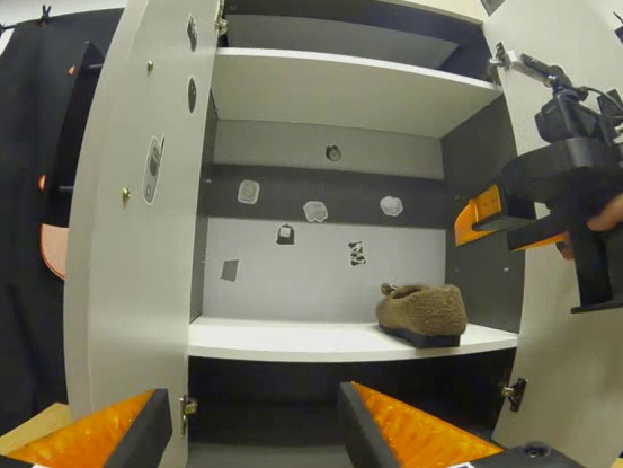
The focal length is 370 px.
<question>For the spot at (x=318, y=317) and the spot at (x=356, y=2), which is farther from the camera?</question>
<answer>The spot at (x=318, y=317)</answer>
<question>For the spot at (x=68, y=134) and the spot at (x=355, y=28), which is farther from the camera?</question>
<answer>The spot at (x=68, y=134)</answer>
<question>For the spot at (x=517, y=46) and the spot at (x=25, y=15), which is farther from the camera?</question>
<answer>The spot at (x=25, y=15)</answer>
